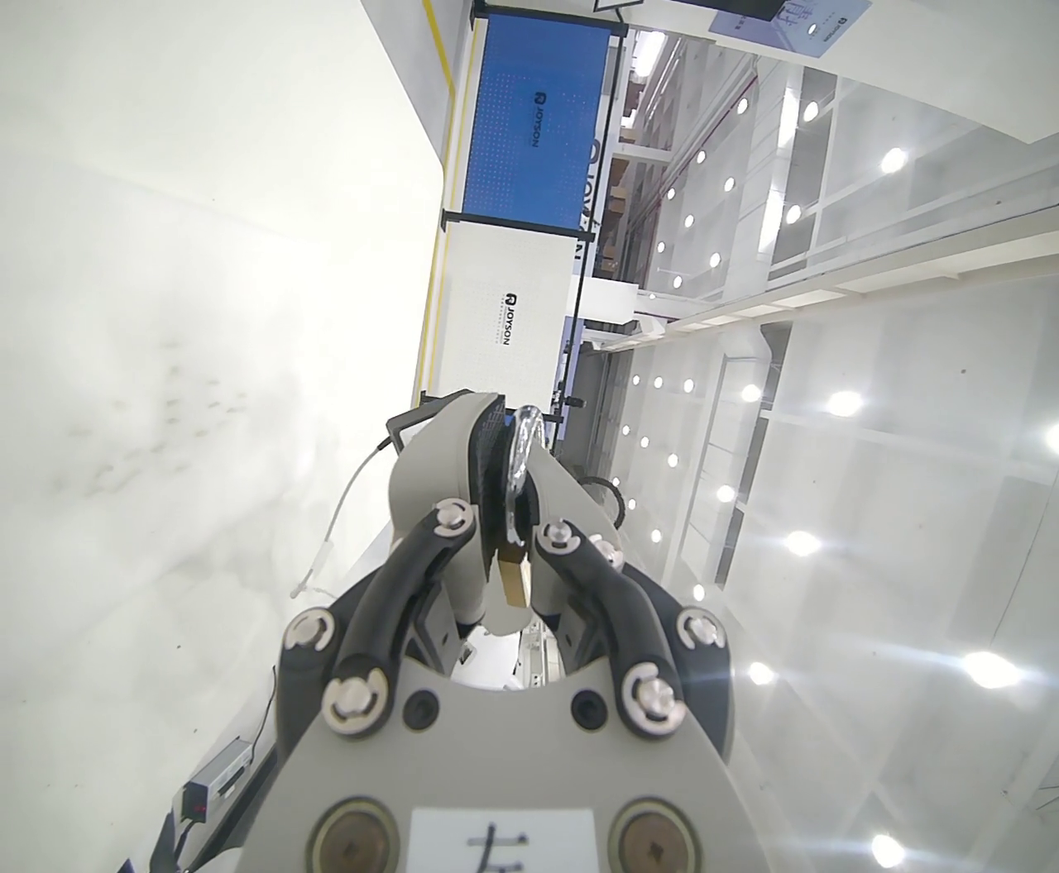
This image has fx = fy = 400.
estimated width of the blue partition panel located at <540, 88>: 800 mm
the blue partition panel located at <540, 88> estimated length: 1237 mm
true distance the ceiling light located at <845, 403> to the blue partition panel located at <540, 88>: 4355 mm
